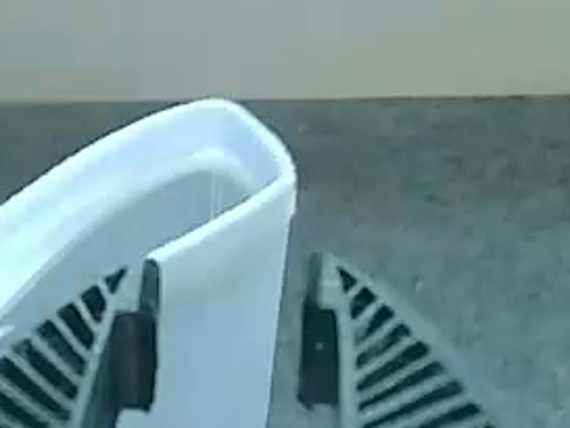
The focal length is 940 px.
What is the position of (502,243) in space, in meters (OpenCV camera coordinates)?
(0.100, 0.013, 0.446)

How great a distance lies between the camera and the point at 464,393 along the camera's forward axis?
0.325ft

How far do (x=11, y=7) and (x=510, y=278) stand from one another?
0.317 metres

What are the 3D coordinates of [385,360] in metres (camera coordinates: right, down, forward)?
(0.011, 0.016, 0.107)

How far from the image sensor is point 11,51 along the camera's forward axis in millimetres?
553

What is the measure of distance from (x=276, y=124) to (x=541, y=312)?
18.9 cm

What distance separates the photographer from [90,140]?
534mm

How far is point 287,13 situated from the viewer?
52.3 centimetres

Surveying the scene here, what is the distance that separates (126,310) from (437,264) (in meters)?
0.331

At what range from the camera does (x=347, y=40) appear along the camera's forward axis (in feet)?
1.738

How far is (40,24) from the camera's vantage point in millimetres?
539

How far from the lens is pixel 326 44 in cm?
53.3

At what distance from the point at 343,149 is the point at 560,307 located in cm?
14.9

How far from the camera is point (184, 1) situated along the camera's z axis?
0.522m

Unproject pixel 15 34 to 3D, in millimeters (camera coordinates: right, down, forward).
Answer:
(-160, -106, 545)

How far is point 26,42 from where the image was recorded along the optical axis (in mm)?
548

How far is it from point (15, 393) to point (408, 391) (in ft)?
0.135

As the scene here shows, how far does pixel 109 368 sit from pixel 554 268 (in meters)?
0.346
